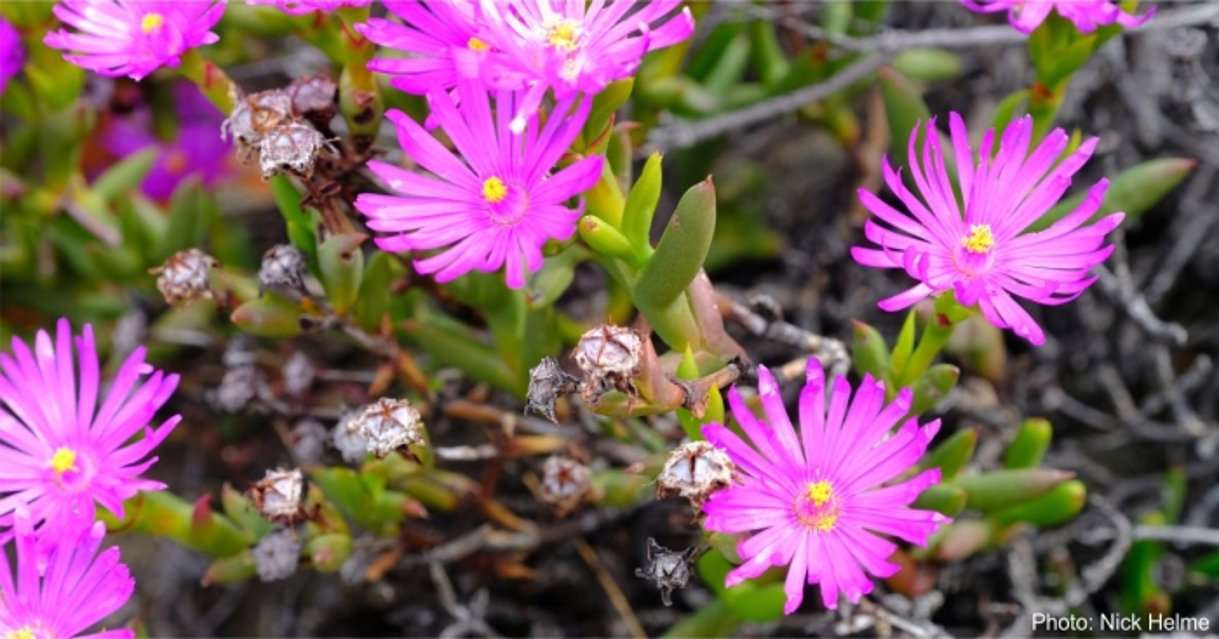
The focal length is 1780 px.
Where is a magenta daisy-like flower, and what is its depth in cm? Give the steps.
Pixel: (991, 225)
Endpoints: (866, 225), (1120, 221)
Size in the image = √((1120 - 866)² + (225 - 221)²) = 254 px
True size ≈ 3.0 cm
Distance from the camera = focal length × true size / size in the image = 1780 × 3.0 / 254 = 21.0 cm
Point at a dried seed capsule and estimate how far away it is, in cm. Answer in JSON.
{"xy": [695, 472], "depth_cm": 19.6}
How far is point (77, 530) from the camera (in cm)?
21.3
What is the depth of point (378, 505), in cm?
24.5
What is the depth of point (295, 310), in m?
0.240
